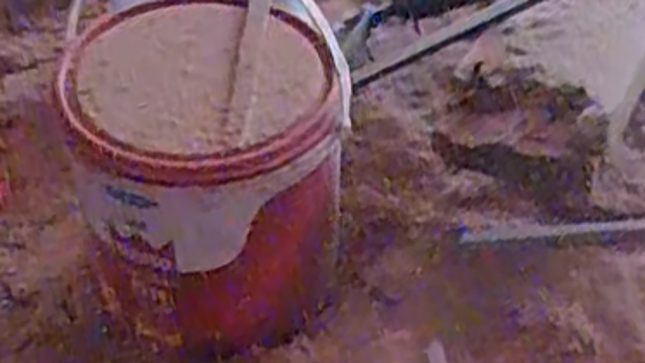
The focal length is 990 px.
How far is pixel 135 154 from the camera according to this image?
0.553 m

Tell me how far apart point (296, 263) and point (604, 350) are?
21.1cm

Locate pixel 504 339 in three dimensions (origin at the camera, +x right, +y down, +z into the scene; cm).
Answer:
(12.4, 10.8, 67.7)

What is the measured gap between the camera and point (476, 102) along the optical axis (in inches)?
26.89

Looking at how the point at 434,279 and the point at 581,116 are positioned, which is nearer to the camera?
the point at 581,116

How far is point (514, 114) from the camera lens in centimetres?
67.1

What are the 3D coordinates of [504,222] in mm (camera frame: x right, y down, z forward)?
(136, 30, 743)

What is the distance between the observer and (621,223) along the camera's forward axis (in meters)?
0.730

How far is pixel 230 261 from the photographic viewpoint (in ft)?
2.036

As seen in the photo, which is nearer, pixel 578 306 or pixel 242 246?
pixel 242 246

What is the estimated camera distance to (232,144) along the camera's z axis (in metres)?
0.569

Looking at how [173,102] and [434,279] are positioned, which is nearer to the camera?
[173,102]

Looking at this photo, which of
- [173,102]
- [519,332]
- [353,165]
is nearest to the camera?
[173,102]

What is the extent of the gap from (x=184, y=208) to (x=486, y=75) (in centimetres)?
23.5

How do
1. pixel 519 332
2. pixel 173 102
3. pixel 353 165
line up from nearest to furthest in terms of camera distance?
pixel 173 102 < pixel 519 332 < pixel 353 165

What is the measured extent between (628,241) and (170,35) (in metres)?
0.356

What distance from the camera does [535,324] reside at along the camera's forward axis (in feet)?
2.237

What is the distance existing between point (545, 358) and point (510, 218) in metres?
0.125

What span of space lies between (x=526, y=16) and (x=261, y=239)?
0.853 feet

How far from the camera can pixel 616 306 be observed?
0.678 meters

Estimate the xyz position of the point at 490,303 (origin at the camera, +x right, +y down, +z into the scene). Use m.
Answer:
(0.118, 0.086, 0.701)

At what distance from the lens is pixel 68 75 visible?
24.77 inches

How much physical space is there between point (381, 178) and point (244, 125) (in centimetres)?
23.4
